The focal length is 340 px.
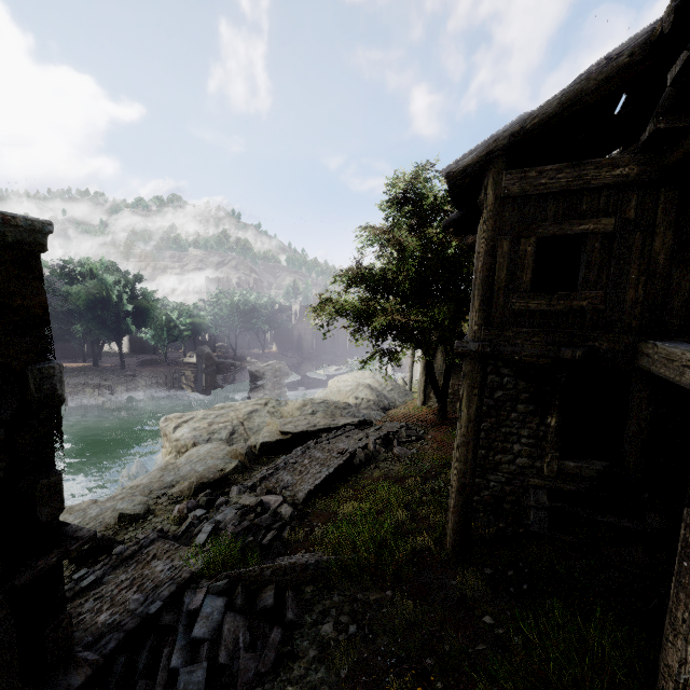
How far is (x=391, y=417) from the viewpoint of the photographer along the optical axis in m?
21.8

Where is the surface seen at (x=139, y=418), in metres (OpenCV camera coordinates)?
(-16.84, 6.05, 28.28)

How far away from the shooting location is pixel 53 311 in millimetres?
39906

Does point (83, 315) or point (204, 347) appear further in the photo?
point (204, 347)

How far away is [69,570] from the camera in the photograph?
25.2ft

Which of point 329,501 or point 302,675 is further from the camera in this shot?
point 329,501

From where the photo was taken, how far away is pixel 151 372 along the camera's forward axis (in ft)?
138

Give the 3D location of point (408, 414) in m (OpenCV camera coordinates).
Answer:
(4.18, 4.60, 22.84)

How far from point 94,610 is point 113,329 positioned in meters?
40.1

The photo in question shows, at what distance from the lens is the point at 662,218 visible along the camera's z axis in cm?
505

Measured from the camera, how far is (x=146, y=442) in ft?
76.8

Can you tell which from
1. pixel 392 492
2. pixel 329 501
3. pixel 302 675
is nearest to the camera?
pixel 302 675

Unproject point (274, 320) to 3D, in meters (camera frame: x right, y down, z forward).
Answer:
(-13.80, -4.74, 67.44)

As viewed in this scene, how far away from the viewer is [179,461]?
13961 millimetres

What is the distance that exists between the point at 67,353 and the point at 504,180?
60622 mm

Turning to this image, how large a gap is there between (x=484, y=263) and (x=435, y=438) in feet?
39.5

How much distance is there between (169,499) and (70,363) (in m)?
42.7

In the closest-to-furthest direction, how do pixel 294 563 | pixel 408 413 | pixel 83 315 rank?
pixel 294 563, pixel 408 413, pixel 83 315

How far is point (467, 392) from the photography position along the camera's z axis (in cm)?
643

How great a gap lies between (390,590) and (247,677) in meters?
2.47

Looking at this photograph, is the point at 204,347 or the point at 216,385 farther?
the point at 204,347

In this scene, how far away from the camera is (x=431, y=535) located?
7527 millimetres

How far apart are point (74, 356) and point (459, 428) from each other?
197 ft
